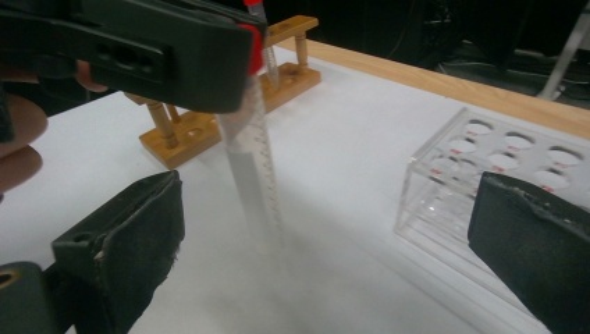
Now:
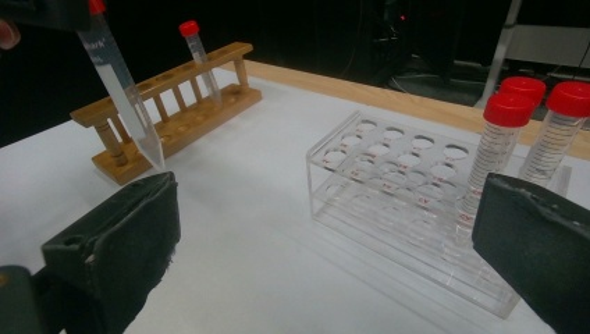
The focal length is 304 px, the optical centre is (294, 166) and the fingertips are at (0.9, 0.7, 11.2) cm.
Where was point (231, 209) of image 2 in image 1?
[297, 211]
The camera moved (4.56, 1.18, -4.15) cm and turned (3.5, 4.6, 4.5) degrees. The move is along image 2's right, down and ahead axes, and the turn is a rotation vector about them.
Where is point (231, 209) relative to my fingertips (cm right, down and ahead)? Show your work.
In image 1: (297, 211)
Lens distortion: small
With the camera's turn undone = (297, 211) rotated by (-3.5, -4.6, -4.5) degrees = (277, 231)
Parallax in x = 277 - 231 = 46 px
Pixels from centre = 277 - 294 = -17 px
Depth = (focal length * move right - pixels from centre * move ahead) / parallax = (304 * 4.56 - (-17) * (-4.15)) / 46 = (1386.24 - 70.55) / 46 = 1315.69 / 46 = 28.6 cm
Right of the camera = (x - centre x) * depth / focal length = (231 - 294) * 28.6 / 304 = -5.9 cm
Down from the camera = (y - centre y) * depth / focal length = (209 - 166) * 28.6 / 304 = 4.0 cm
Offset = (right, down, depth) - fingertips = (-5.9, 4.0, 28.6) - (0.9, 0.7, 11.2) = (-6.8, 3.3, 17.4) cm
Between the fingers? no
